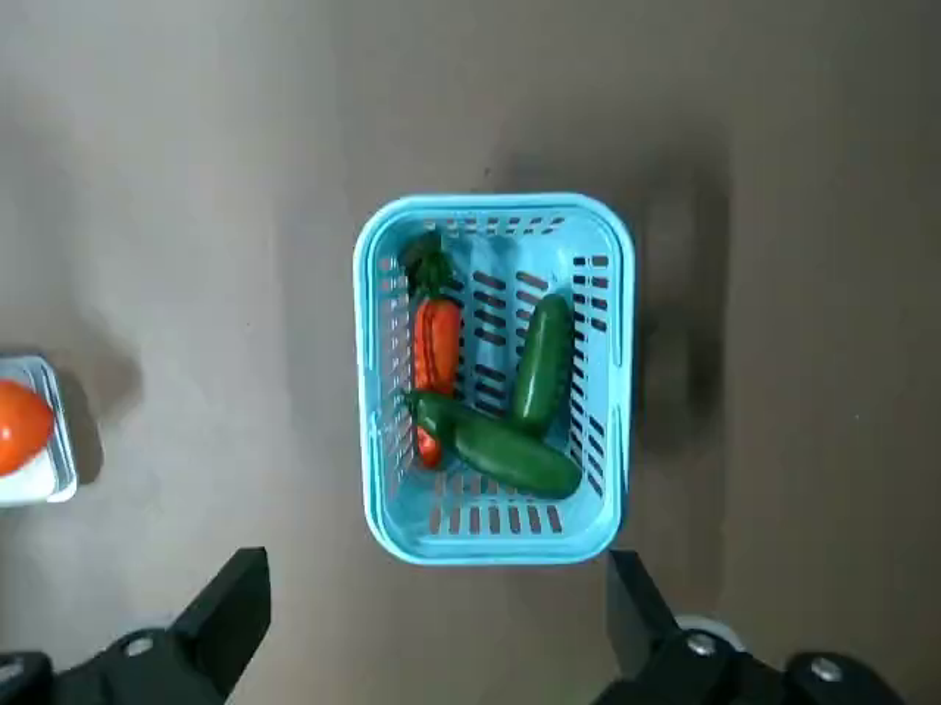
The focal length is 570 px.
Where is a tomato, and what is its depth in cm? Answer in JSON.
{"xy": [27, 419], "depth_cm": 49.7}
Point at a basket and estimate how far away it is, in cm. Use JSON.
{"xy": [518, 248], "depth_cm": 54.9}
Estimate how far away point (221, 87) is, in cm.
52.6
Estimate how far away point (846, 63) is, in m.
0.521
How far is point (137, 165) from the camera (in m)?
0.538
